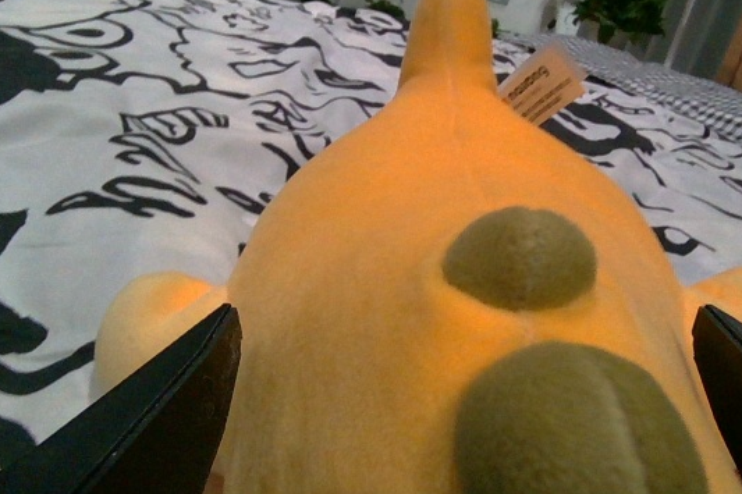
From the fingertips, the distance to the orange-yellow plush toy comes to 2.0 centimeters.
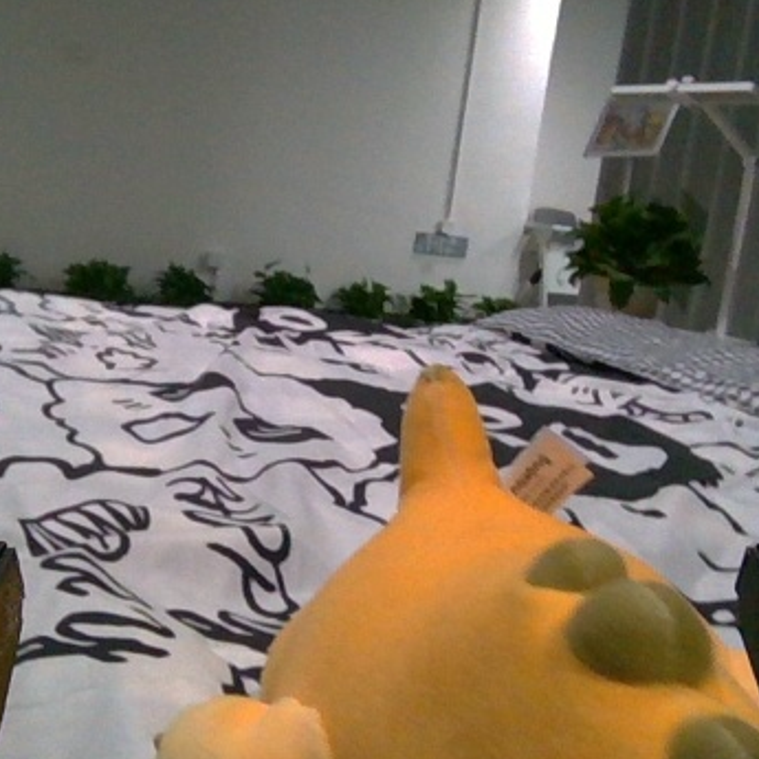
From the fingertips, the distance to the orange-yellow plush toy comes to 7.3 centimeters.
